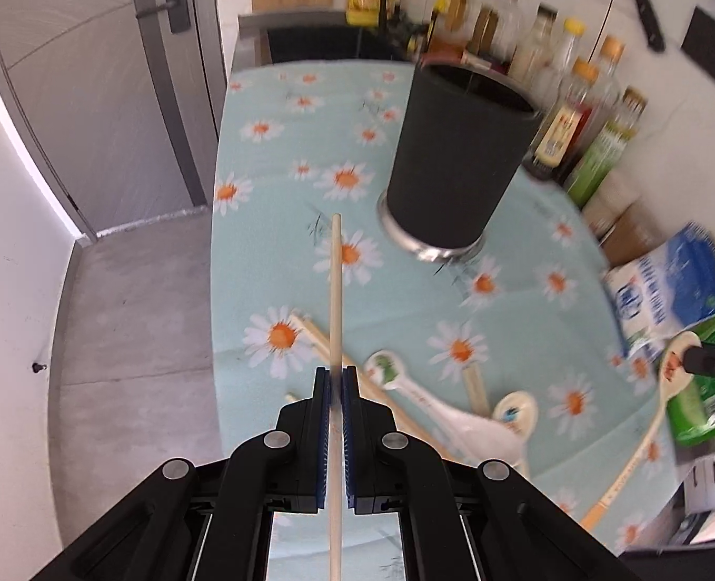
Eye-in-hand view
Operator: Check whether the distance from the camera to the daisy tablecloth located at <416, 292> is below 20 cm. (Y/N)
Robot: N
Operator: How long would a straight line from the white spoon located at <416, 397> to the floor located at <137, 313> be? Tell me briefly.
Robot: About 132.9 cm apart.
Operator: Give me the range from the camera to the black utensil holder located at <463, 155>. Tell me briefly.
Robot: Looks like 21.1 cm.
Operator: Depth of the surface at <398, 352> from the viewer? Tell me briefly.
Robot: 25.8 cm.
